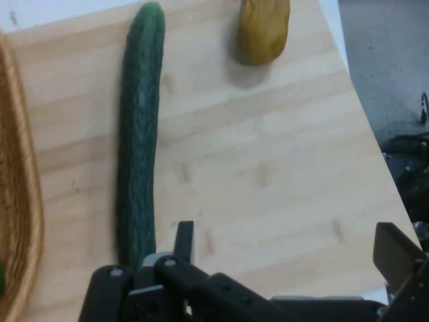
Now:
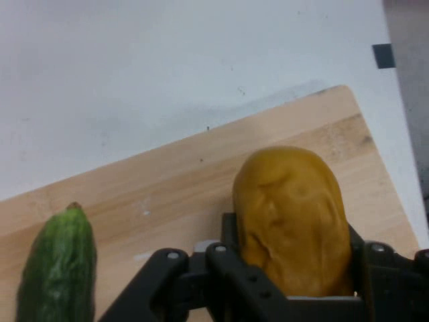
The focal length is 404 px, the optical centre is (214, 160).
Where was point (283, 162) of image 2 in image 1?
out of view
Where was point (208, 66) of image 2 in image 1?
out of view
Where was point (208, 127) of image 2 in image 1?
out of view
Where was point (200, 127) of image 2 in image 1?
out of view
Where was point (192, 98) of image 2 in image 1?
out of view
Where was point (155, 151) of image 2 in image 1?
out of view
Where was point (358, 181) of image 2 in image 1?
[304, 12]
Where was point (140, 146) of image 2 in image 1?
out of view
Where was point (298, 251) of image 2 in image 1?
out of view
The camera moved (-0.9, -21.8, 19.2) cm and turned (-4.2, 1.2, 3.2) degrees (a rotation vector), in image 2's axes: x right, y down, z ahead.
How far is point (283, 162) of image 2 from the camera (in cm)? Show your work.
In image 1: out of view, so can't triangulate
Estimated depth ≈ 15.9 cm
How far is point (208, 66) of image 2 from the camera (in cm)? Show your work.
In image 1: out of view, so can't triangulate
Estimated depth ≈ 27.2 cm
